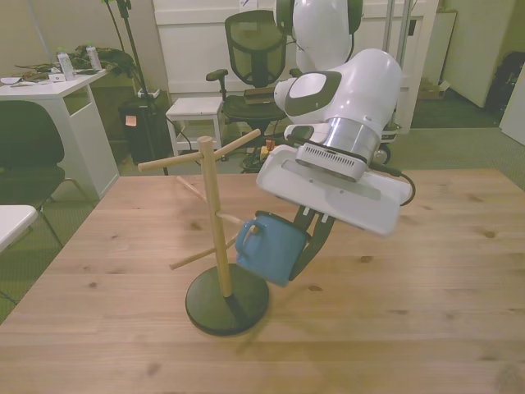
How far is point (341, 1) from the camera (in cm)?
60.5
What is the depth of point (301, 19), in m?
0.626
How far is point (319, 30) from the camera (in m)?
0.613
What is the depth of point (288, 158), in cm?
47.3
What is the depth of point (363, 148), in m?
0.429
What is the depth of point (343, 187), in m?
0.436
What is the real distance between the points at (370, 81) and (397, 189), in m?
0.153
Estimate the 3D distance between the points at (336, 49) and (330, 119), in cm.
25.1
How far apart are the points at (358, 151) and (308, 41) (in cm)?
32.5
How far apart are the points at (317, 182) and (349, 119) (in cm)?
9.5
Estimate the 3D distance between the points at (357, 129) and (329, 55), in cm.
28.0
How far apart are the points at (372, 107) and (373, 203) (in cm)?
13.2
